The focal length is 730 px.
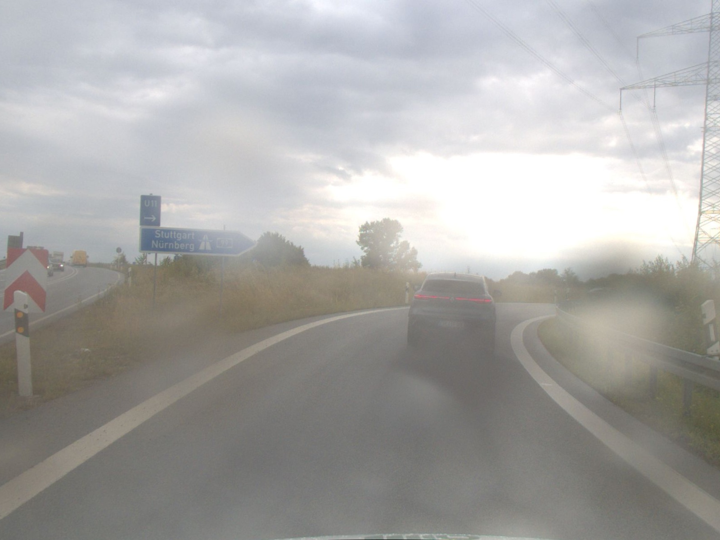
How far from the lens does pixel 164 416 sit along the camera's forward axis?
693 cm

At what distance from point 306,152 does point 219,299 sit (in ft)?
21.7

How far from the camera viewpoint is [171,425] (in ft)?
22.1

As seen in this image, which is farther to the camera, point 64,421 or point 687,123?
point 687,123

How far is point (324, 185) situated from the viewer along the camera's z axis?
74.4 ft

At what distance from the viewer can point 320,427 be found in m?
6.90

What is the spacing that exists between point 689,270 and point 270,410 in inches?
199

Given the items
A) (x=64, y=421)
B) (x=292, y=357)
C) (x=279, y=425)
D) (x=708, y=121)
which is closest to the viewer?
(x=279, y=425)

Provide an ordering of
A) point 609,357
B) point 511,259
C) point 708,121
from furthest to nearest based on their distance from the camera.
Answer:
point 609,357 > point 511,259 > point 708,121

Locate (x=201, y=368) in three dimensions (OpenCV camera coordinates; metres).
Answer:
(-2.17, 1.29, 10.05)

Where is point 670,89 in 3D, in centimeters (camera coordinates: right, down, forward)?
(368, -204, 848)

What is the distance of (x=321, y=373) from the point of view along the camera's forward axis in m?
10.2

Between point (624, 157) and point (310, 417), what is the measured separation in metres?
4.78

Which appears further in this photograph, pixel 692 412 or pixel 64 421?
pixel 692 412

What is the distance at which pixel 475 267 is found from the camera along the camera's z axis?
1356cm

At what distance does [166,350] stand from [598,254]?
6906 millimetres

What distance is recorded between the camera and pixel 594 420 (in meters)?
7.87

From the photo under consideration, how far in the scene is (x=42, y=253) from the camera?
9020mm

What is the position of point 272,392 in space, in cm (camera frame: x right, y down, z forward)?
(-103, 138, 862)

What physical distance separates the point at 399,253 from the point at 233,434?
7.50 m

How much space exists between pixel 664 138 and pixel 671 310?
6.62 feet

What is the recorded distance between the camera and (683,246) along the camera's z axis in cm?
795
